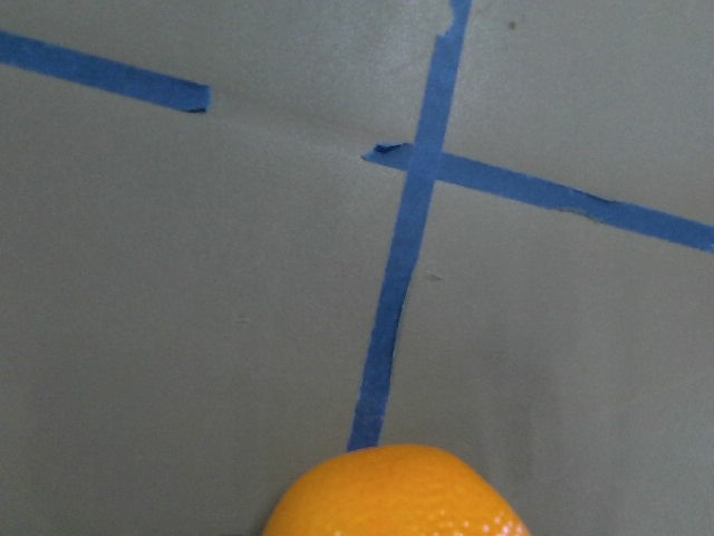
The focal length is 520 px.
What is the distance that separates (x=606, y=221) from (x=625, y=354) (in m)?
0.05

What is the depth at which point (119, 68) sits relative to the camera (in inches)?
6.26

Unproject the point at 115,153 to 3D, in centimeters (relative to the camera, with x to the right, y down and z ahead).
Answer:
(-7.4, -3.4, 15.7)

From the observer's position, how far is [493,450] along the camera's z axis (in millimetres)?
168

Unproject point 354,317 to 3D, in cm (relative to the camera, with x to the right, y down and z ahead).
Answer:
(-0.1, 1.6, 16.4)

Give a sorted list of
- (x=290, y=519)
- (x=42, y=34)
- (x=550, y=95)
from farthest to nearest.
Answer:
(x=550, y=95), (x=42, y=34), (x=290, y=519)

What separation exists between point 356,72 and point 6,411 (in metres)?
0.15

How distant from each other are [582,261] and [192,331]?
0.13 metres

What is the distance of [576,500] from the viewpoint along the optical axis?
17.1cm

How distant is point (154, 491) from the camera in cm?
15.0

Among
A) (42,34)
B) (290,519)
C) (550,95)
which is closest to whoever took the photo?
(290,519)

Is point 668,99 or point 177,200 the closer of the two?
point 177,200

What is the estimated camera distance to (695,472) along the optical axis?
180mm

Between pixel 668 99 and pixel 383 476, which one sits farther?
pixel 668 99

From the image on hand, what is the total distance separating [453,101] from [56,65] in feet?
0.41

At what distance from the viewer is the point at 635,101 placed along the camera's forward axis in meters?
0.19

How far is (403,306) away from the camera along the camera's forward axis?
6.58 inches

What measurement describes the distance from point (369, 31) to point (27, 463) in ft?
0.55

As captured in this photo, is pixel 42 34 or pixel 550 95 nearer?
pixel 42 34

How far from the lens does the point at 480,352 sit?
170 mm

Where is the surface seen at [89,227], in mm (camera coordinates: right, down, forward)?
(-80, -12, 154)

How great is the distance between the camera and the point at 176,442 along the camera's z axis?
0.500 feet

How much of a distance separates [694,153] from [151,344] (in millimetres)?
201
